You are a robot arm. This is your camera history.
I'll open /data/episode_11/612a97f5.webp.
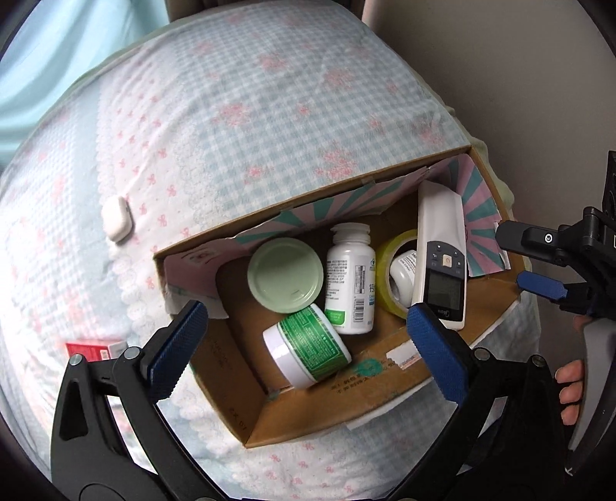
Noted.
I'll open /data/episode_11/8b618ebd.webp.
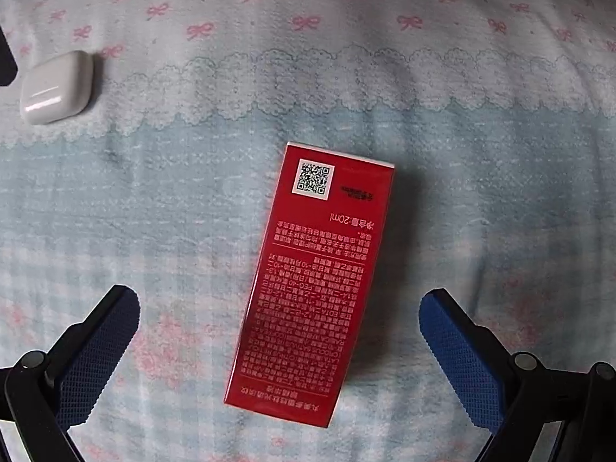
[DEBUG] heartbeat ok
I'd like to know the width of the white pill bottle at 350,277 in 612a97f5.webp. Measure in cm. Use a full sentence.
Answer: The estimated width of the white pill bottle at 350,277 in 612a97f5.webp is 4.7 centimeters.
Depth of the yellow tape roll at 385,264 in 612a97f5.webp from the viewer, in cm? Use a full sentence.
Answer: The distance from the camera to the yellow tape roll at 385,264 in 612a97f5.webp comes out to 22.5 centimeters.
